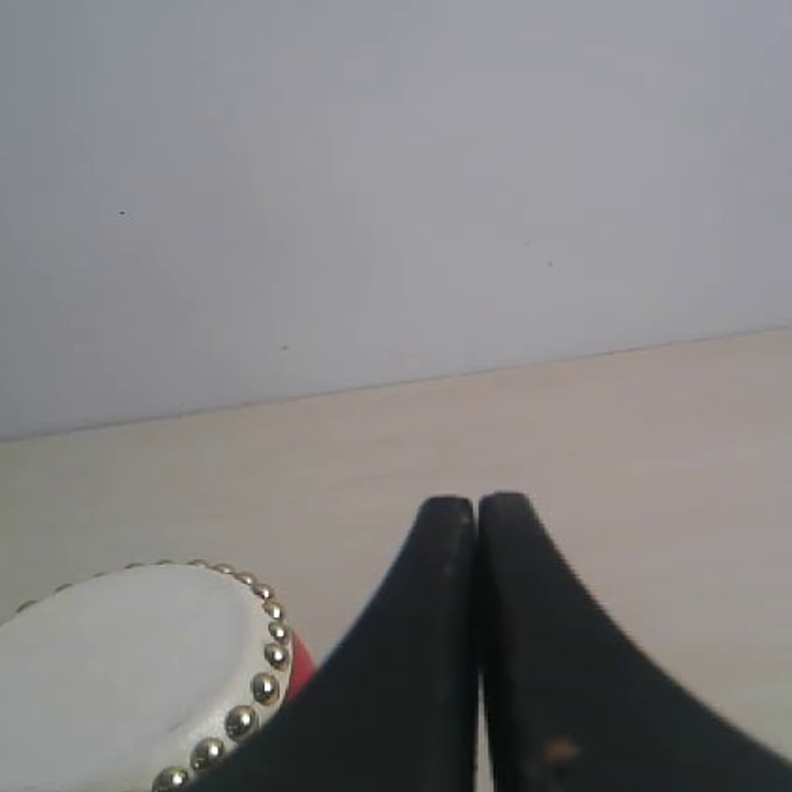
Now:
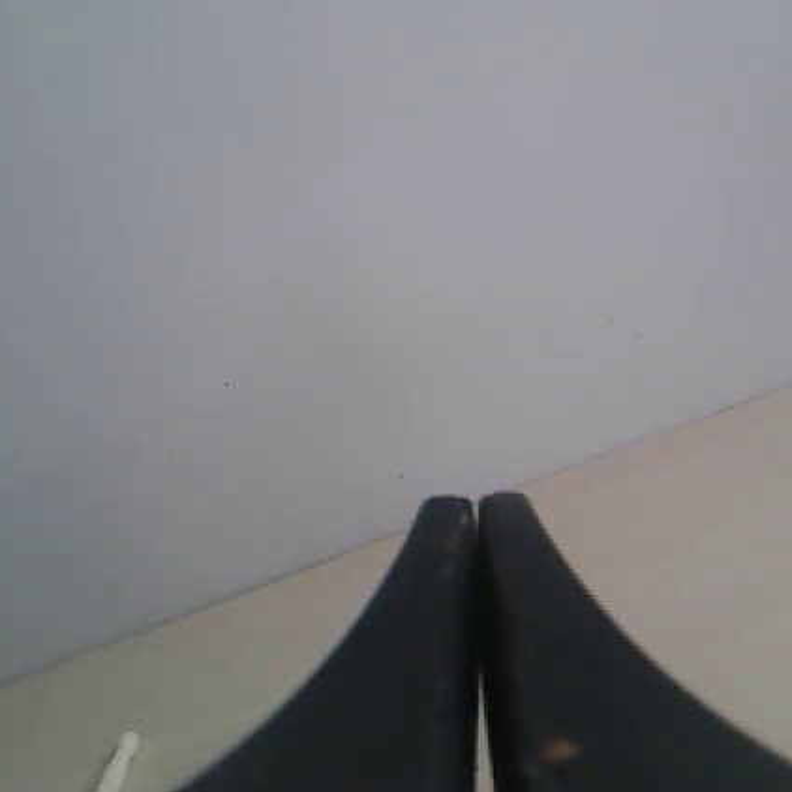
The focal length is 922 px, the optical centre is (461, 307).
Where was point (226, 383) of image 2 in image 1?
[124, 212]
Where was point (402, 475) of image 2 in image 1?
[286, 348]
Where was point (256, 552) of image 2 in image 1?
[118, 391]
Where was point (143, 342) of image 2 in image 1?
[43, 147]
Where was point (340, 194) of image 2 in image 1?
[290, 44]
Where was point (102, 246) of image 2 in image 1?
[19, 32]
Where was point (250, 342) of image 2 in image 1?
[159, 175]
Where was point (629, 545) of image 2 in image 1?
[496, 461]
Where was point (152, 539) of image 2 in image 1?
[10, 354]
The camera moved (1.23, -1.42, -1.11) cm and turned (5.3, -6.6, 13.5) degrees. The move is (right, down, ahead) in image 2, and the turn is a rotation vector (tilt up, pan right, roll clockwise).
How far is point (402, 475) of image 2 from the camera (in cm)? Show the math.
In image 1: (286, 348)
Lens distortion: small
With the camera's turn undone = (286, 348) rotated by (-5.3, 6.6, -13.5) degrees = (416, 459)
Disparity in y = 459 - 475 = -16 px
Pixels from centre = 459 - 307 = 152 px
Depth = (focal length × move down - pixels from centre × move ahead) / disparity = (922 × (-1.42) - 152 × (-1.11)) / (-16) = (-1309.24 - (-168.72)) / (-16) = -1140.52 / (-16) = 71.3 cm
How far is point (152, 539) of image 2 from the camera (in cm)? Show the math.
In image 1: (10, 354)
Lens distortion: small
With the camera's turn undone = (10, 354) rotated by (-5.3, 6.6, -13.5) degrees = (161, 524)
Disparity in y = 524 - 539 = -15 px
Pixels from centre = 524 - 307 = 217 px
Depth = (focal length × move down - pixels from centre × move ahead) / disparity = (922 × (-1.42) - 217 × (-1.11)) / (-15) = (-1309.24 - (-240.87)) / (-15) = -1068.37 / (-15) = 71.2 cm
